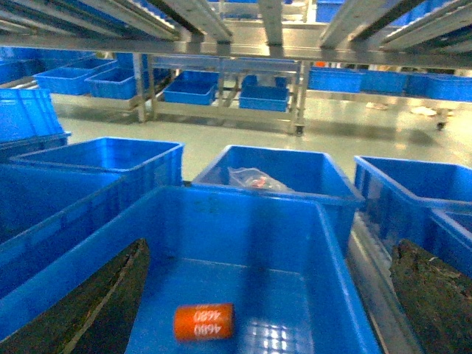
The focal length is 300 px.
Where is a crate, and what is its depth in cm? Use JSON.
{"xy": [323, 184], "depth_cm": 93.6}
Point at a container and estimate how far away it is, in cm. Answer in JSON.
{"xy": [151, 164], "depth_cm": 78.7}
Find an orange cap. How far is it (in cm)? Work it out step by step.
Pixel: (210, 321)
Opposite edges: (174, 323), (233, 321)
Apparent size = sqrt((233 - 174)^2 + (323 - 321)^2) = 59 px
Physical size ≈ 8.4 cm
Depth = focal length * physical size / apparent size = 300 * 8.4 / 59 = 42.7 cm
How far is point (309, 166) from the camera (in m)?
1.00
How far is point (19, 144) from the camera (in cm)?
89.8
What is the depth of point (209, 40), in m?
0.85
